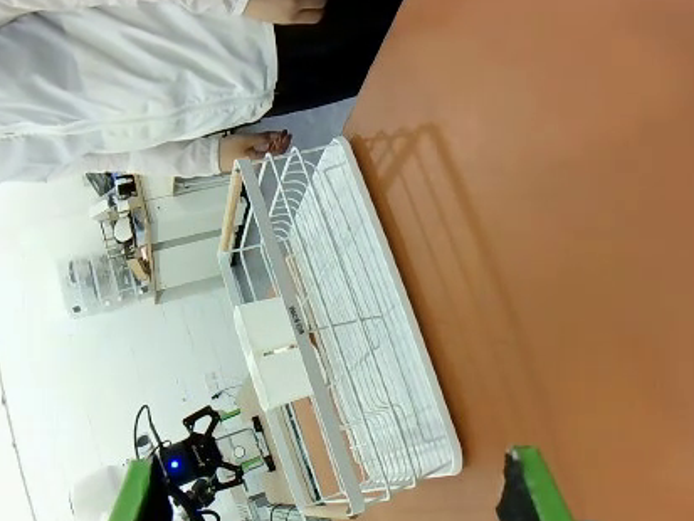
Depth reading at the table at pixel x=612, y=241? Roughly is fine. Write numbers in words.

Thirty-nine centimetres

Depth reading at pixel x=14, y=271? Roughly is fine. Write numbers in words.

Four hundred seventy-three centimetres

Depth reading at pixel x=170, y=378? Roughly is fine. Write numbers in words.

Four hundred ninety-nine centimetres

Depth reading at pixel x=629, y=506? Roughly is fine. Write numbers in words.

Forty centimetres

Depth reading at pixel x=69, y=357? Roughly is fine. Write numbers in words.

Four hundred sixty-seven centimetres

